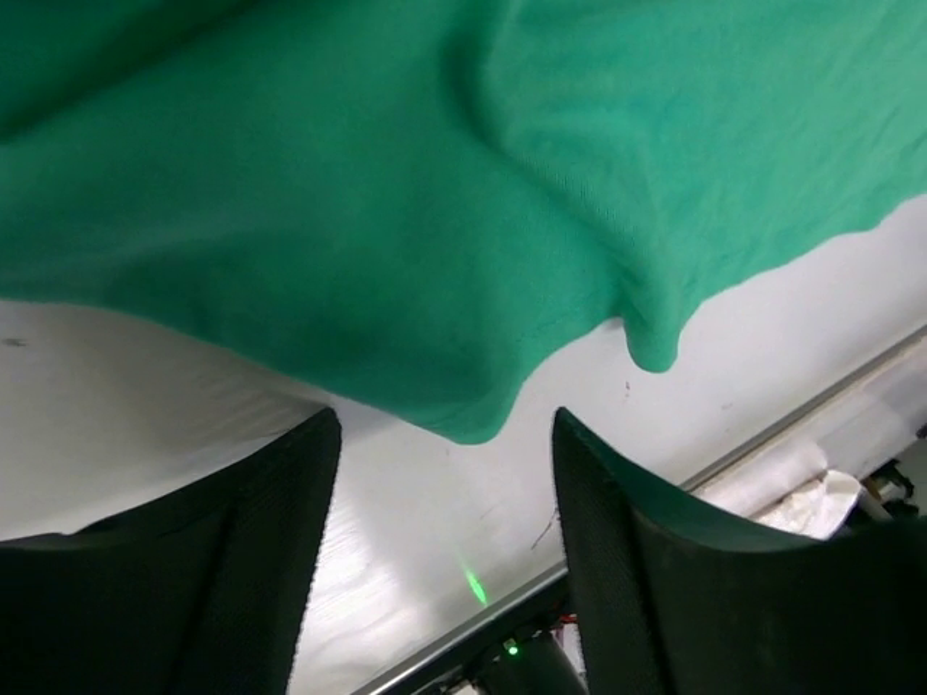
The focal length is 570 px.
Does the green cloth at 387,199 lie closer than 0.044 m to the tips of the claw? Reply YES or NO. NO
